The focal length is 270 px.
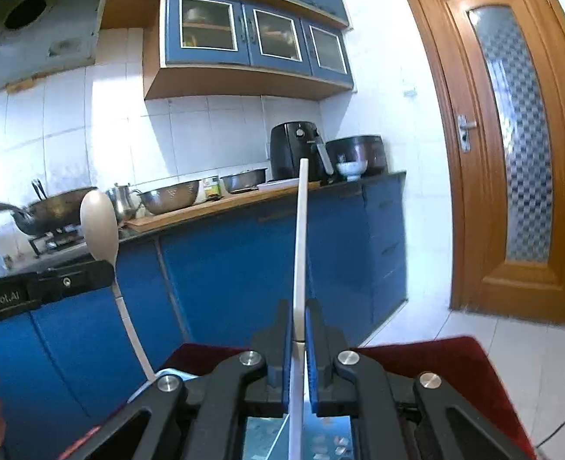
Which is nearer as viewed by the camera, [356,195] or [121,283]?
[121,283]

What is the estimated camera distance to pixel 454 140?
1.068 m

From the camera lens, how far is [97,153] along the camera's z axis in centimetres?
87.3

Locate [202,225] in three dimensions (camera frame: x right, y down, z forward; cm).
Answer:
(-20.7, -1.3, 67.5)

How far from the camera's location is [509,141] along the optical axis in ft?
2.784

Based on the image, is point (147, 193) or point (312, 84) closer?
point (147, 193)

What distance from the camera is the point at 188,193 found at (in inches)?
30.96

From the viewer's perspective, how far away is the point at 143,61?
92.2 cm

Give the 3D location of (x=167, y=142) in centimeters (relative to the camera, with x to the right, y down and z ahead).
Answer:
(-51.4, -39.0, 107.1)

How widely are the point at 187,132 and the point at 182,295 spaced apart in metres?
0.806

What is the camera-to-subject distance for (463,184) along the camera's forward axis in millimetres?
1095

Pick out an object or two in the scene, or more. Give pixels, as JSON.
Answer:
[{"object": "thin white flat utensil", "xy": [300, 241]}]

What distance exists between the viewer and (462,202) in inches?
44.04

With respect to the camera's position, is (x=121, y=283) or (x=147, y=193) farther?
(x=147, y=193)

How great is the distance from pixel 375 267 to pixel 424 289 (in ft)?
1.541

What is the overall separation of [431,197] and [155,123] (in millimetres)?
1411

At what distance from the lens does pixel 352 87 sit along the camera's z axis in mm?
1405

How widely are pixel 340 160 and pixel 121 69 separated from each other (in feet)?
3.835
